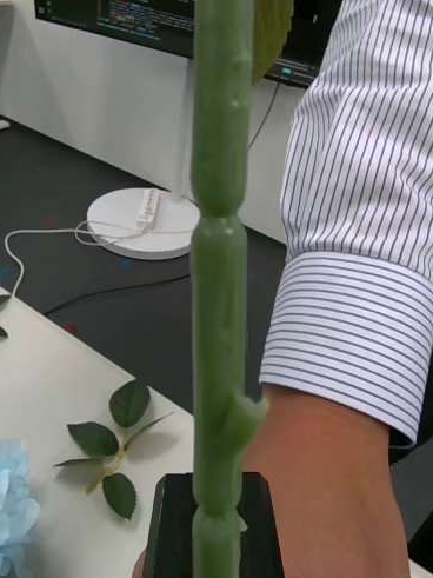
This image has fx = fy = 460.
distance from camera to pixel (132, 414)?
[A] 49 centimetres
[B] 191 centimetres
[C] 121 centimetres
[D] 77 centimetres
A
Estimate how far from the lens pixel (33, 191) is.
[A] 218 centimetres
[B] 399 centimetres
A
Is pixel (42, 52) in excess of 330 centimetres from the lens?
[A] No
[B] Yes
A
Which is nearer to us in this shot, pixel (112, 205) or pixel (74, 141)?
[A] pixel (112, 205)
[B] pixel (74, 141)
A
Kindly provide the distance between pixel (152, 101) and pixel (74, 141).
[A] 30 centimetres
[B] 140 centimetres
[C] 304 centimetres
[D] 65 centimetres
D
